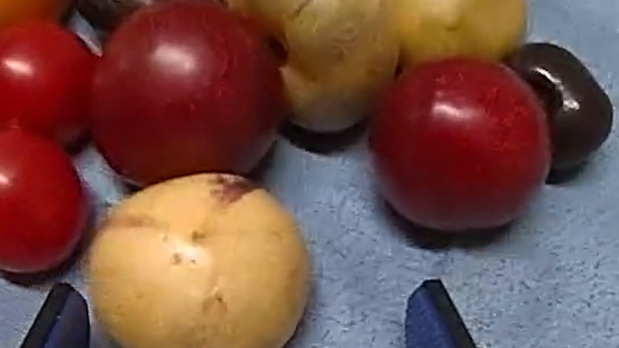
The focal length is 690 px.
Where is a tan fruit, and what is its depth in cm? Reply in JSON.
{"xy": [200, 279], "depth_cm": 11.1}
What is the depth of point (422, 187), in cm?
13.0
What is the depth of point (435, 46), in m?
0.155
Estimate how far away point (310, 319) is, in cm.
13.3
